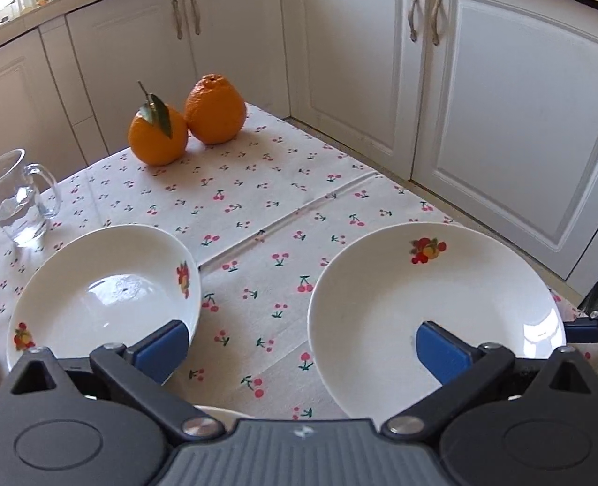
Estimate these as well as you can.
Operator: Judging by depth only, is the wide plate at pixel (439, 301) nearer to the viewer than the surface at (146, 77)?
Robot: yes
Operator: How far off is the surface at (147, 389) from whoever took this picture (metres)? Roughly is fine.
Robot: 0.07 metres or so.
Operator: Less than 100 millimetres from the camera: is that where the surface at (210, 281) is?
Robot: no
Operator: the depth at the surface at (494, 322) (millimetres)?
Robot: It's roughly 229 millimetres from the lens.
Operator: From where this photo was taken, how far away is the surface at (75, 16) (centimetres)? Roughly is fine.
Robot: Around 70 centimetres.
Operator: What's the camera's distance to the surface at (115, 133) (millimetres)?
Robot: I'd say 1010 millimetres.
